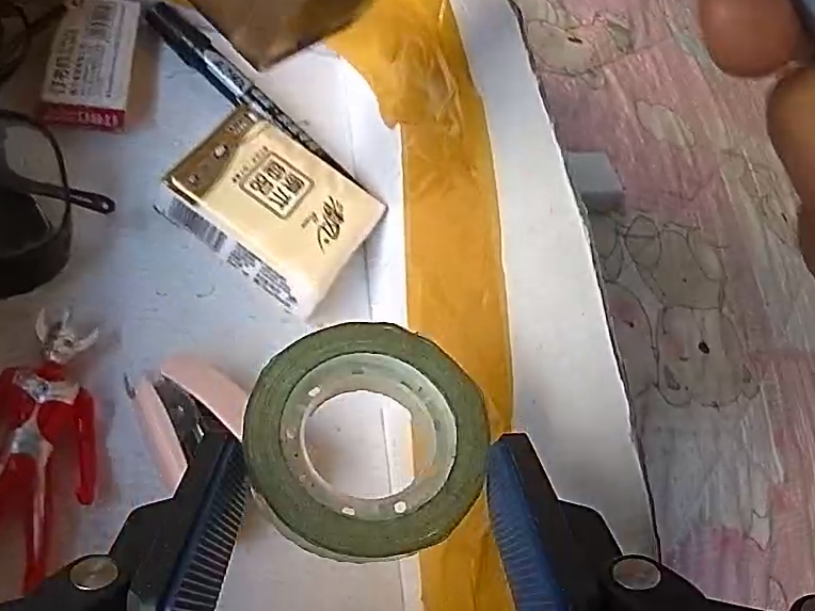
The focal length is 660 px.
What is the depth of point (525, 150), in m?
0.183
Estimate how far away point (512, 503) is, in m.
0.103
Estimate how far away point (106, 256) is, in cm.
23.3
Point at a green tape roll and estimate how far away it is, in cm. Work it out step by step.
Position in the image: (363, 356)
Opposite edges: (365, 322), (365, 560)
Apparent size = 560 − 322 = 238 px
Real size ≈ 4.7 cm
Distance from the camera = focal length × real size ÷ apparent size = 660 × 4.7 ÷ 238 = 13.0 cm
